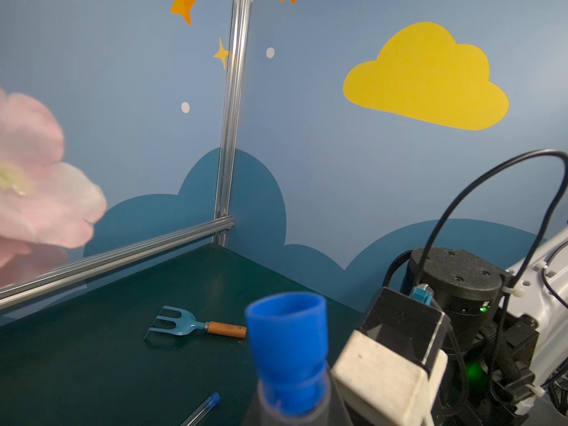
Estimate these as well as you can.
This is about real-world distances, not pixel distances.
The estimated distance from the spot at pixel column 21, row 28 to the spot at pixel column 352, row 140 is 59.0 cm.
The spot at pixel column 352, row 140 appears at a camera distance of 60.6 cm.
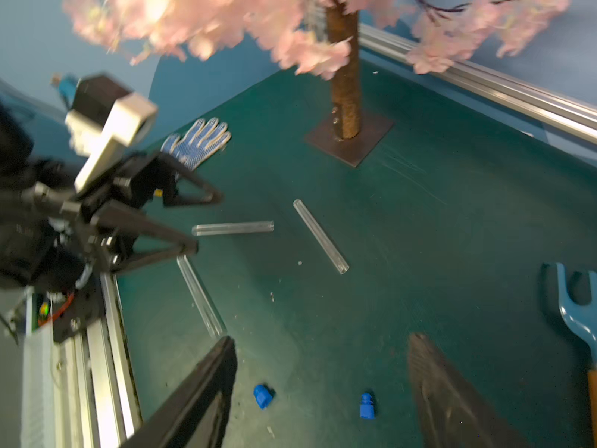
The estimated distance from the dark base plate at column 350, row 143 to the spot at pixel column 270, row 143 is 17.9 cm.
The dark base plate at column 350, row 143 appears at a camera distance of 50.7 cm.
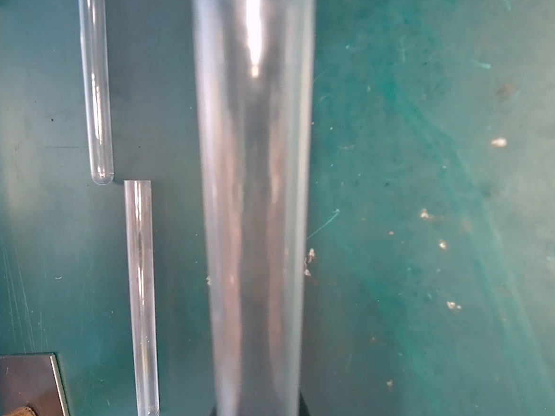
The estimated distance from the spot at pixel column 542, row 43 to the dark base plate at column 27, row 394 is 42.3 cm.
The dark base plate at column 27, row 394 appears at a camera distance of 28.2 cm.
